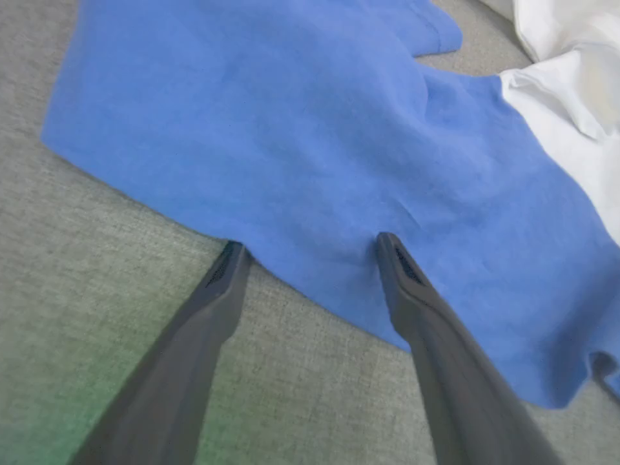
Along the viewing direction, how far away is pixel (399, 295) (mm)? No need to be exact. 88 mm.
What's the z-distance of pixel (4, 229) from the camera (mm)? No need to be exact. 81 mm.
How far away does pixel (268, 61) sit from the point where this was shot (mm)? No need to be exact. 102 mm.
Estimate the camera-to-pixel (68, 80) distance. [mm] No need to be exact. 90 mm.
